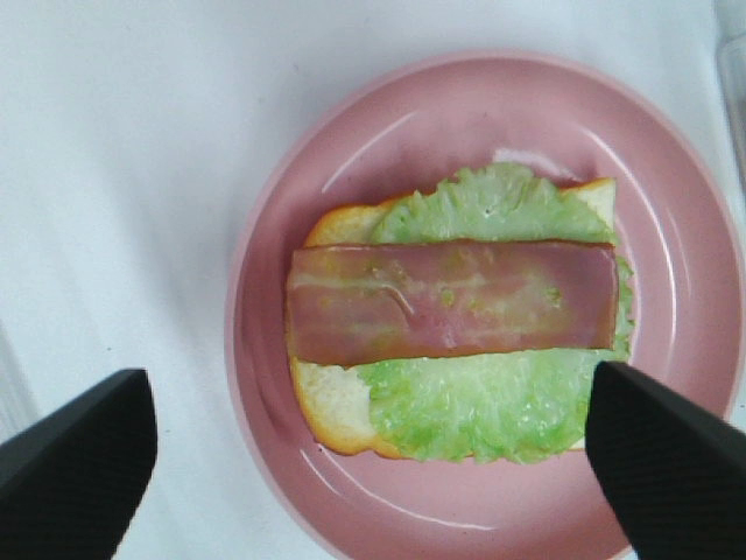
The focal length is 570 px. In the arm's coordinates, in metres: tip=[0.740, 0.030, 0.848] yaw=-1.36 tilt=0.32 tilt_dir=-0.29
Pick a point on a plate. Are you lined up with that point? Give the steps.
Plate: pixel (447, 113)
Spot straight below the gripper: (327, 321)
Error right in the image ~ 0.048 m
Error up in the image ~ 0.079 m
Image right, in the arm's axes = (cos(yaw), sin(yaw)) = (cos(-1.36), sin(-1.36)) = (0.209, -0.978)
Image up, in the arm's axes = (-sin(yaw), cos(yaw)) = (0.978, 0.209)
Move = error right * image right + error up * image up = 0.048 * (0.209, -0.978) + 0.079 * (0.978, 0.209) = (0.087, -0.030) m
New position = tip + move = (0.740, 0.030) + (0.087, -0.030) = (0.827, 0.000) m
Length of the move = sqrt(0.087**2 + (-0.030)**2) = 0.092 m
Lined up (within 0.02 m)? 0.092 >= 0.02, so no
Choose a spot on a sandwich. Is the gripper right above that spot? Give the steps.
Sandwich: pixel (455, 314)
Spot straight below the gripper: (327, 321)
Error right in the image ~ 0.047 m
Error up in the image ~ 0.002 m
Image right, in the arm's axes = (cos(yaw), sin(yaw)) = (cos(-1.36), sin(-1.36)) = (0.209, -0.978)
Image up, in the arm's axes = (-sin(yaw), cos(yaw)) = (0.978, 0.209)
Move = error right * image right + error up * image up = 0.047 * (0.209, -0.978) + 0.002 * (0.978, 0.209) = (0.012, -0.046) m
New position = tip + move = (0.740, 0.030) + (0.012, -0.046) = (0.752, -0.016) m
Length of the move = sqrt(0.012**2 + (-0.046)**2) = 0.048 m
Lined up (within 0.02 m)? 0.048 >= 0.02, so no
